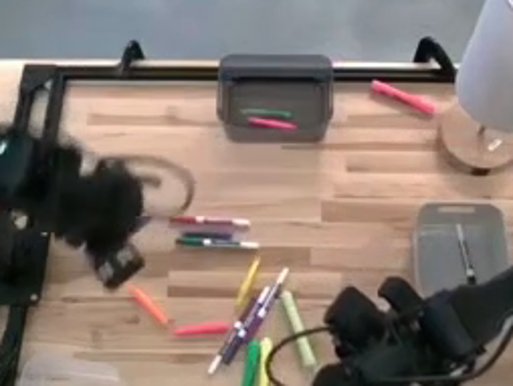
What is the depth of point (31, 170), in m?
0.640
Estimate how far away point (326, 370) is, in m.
0.774
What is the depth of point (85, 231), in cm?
75.1
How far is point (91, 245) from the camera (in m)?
0.782
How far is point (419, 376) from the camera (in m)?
0.665
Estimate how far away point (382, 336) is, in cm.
75.1
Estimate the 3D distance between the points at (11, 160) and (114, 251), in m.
0.181
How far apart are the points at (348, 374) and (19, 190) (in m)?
0.382
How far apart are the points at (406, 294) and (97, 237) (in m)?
0.394
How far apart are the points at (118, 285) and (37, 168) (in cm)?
17.9
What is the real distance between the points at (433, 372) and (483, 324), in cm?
7.5
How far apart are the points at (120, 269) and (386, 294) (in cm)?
33.3
